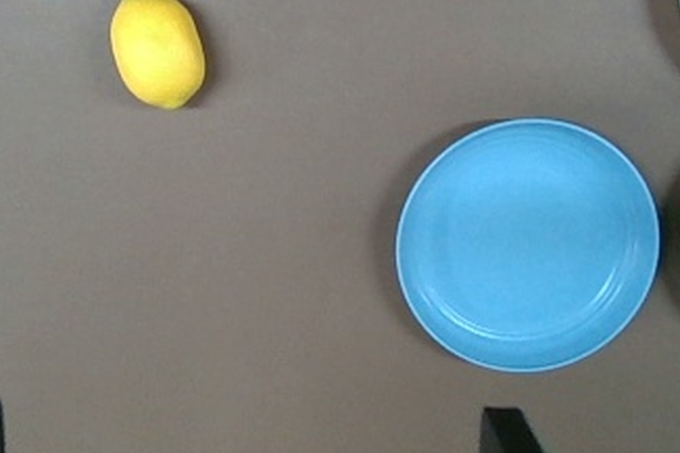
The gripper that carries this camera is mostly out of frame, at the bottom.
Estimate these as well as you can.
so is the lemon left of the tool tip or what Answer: yes
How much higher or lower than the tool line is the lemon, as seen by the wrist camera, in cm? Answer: up 9.7
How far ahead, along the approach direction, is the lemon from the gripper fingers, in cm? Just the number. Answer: 40.4
